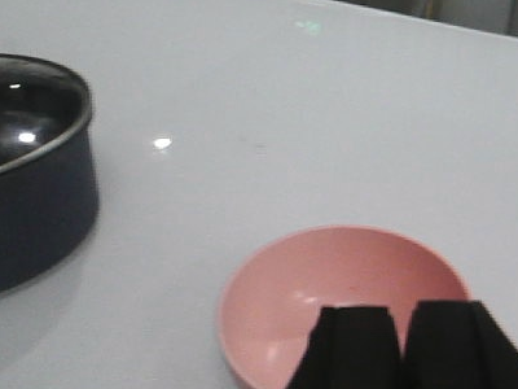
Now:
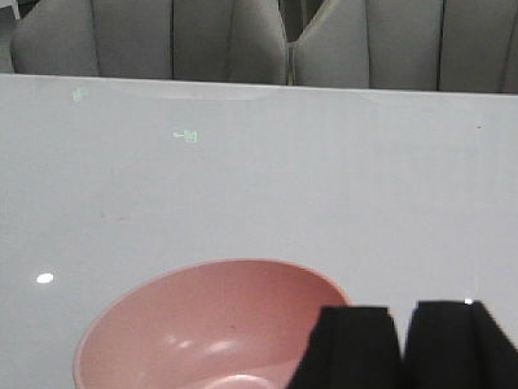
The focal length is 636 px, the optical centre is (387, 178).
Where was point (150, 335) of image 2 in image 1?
[279, 287]
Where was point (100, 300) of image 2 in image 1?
[234, 229]
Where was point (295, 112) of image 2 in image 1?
[432, 53]
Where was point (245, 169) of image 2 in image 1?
[376, 111]
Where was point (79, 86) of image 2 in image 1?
out of view
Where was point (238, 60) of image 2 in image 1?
out of view
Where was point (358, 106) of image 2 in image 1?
[496, 56]
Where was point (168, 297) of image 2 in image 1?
[299, 254]
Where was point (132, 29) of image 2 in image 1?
out of view
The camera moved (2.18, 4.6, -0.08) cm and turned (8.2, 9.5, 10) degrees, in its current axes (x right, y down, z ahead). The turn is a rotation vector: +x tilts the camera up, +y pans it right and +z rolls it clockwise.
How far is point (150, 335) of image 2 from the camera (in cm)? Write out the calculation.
Match in image 1: (279, 287)
Lens distortion: small
Corrected for the turn = (279, 287) rotated by (-8.2, -9.5, -10) degrees = (191, 419)
Shift in y = 419 - 335 = 84 px
Pixels from centre = 419 - 178 = 241 px
Depth = (focal length * move down - pixels from centre * move ahead) / shift = (636 * 4.6 - 241 * (-0.08)) / 84 = (2925.6 - (-19.28)) / 84 = 2944.88 / 84 = 35.1 cm
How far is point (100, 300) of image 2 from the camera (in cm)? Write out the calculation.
Match in image 1: (234, 229)
Lens distortion: small
Corrected for the turn = (234, 229) rotated by (-8.2, -9.5, -10) degrees = (132, 366)
Shift in y = 366 - 300 = 66 px
Pixels from centre = 366 - 178 = 188 px
Depth = (focal length * move down - pixels from centre * move ahead) / shift = (636 * 4.6 - 188 * (-0.08)) / 66 = (2925.6 - (-15.04)) / 66 = 2940.64 / 66 = 44.6 cm
